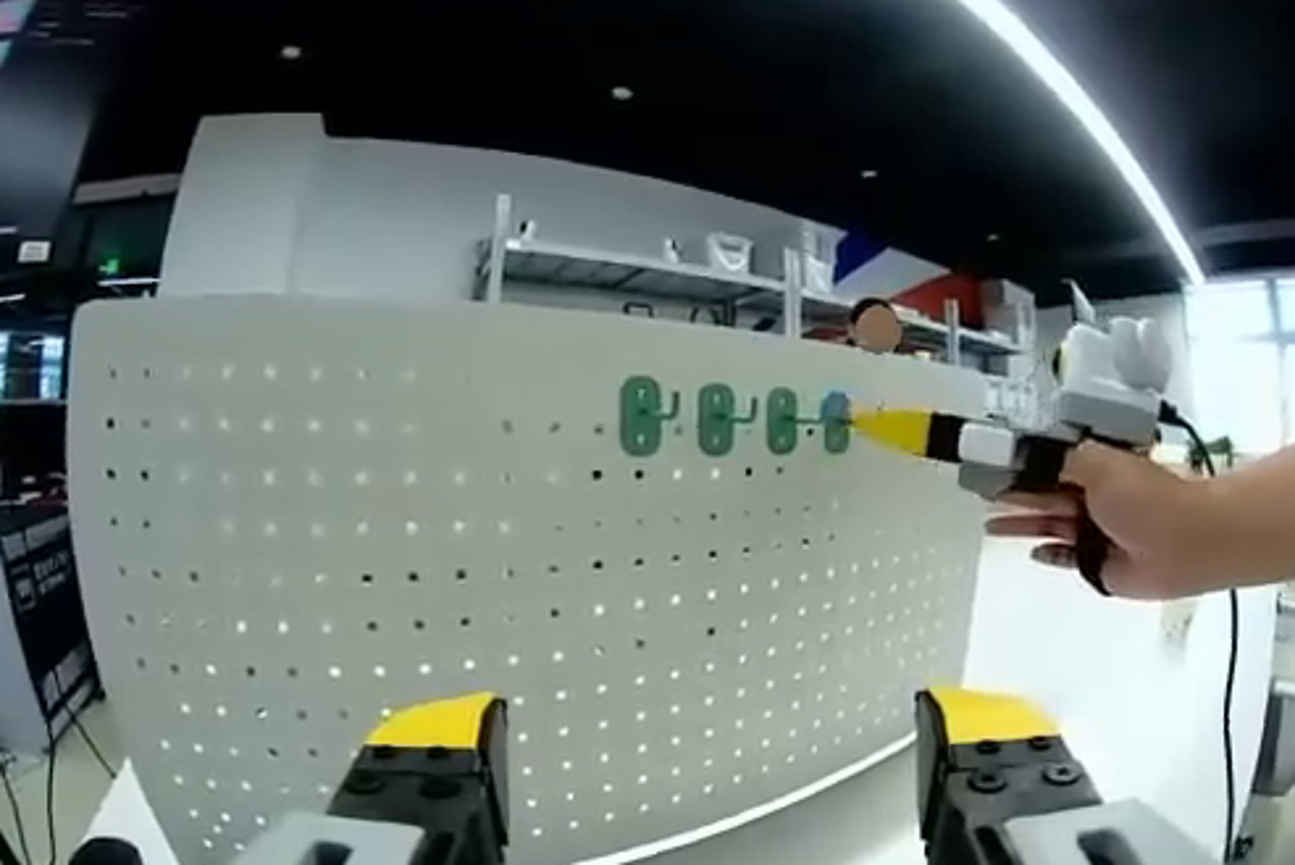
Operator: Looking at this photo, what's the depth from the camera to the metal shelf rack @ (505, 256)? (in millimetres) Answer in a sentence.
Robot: I'd say 2167 millimeters.
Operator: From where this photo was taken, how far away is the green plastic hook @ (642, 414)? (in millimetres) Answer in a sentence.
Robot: I'd say 316 millimeters.
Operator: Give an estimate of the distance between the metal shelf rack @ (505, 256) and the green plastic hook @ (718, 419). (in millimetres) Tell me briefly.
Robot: 2155 millimeters or so.
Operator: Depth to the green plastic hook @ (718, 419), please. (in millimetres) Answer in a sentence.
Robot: Its depth is about 343 millimeters.
